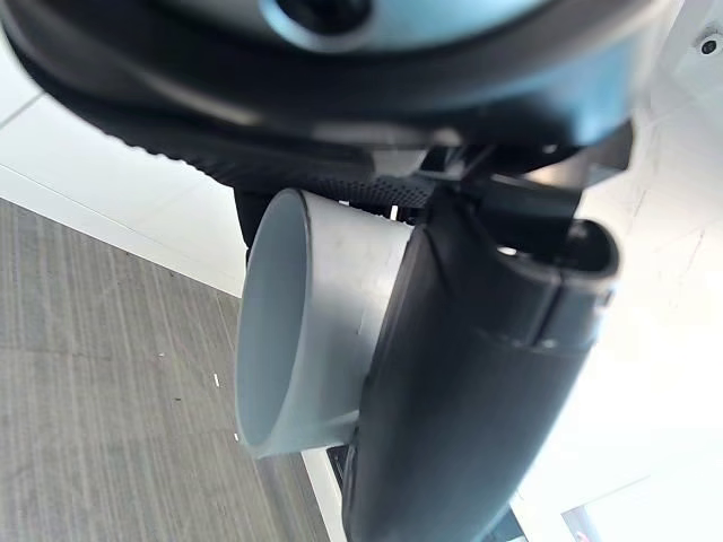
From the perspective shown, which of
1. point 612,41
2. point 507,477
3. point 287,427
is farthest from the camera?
point 287,427

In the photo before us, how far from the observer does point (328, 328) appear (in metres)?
0.08

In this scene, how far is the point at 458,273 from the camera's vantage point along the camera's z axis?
53mm

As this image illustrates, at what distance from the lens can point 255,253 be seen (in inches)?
5.09

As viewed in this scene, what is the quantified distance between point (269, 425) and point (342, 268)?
0.07 m

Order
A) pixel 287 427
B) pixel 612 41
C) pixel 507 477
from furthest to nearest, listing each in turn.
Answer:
1. pixel 287 427
2. pixel 507 477
3. pixel 612 41

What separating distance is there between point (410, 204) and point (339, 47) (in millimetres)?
73

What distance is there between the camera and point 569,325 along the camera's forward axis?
51 millimetres

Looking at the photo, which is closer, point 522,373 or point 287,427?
point 522,373

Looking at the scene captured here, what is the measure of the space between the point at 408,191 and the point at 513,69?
6.3 cm

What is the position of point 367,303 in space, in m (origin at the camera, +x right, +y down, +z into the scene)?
(-0.002, 0.005, 0.086)

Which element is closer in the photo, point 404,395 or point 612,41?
point 612,41

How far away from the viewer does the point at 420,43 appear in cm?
4.1

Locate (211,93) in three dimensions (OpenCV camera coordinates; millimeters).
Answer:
(-22, -25, 45)

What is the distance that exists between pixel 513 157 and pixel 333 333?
0.05 m

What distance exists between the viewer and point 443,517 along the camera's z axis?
0.07 meters

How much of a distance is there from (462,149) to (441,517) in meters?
0.07

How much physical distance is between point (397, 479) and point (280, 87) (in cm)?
7.0

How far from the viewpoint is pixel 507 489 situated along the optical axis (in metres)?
0.07

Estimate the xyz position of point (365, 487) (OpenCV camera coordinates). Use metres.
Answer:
(-0.003, 0.043, 0.074)

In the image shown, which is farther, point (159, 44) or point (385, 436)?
point (385, 436)

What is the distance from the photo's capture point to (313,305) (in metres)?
0.08

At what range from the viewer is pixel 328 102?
0.146 feet
